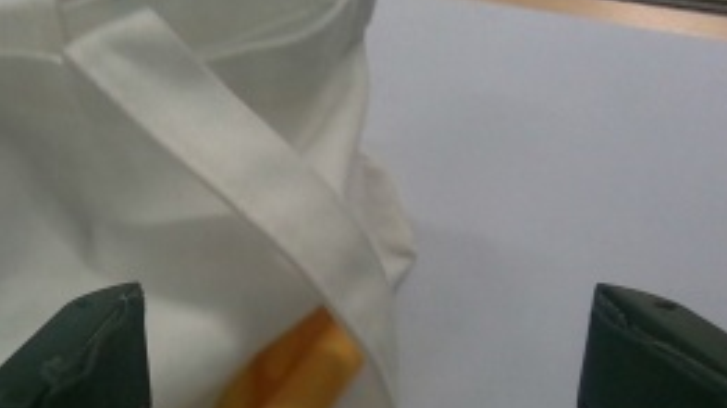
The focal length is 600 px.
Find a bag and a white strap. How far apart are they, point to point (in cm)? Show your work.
Bag: at (20, 156), depth ≈ 17.8 cm
White strap: at (134, 59), depth ≈ 14.0 cm
Gap in the image plane ≈ 4.7 cm
Depth gap = 17.8 - 14.0 = 3.8 cm
Distance = sqrt(gap in the image plane^2 + depth gap^2) = sqrt(4.7^2 + 3.8^2) = 6.0 cm
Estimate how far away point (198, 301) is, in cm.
18.6
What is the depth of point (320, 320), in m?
0.208
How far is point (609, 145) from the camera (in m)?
0.289
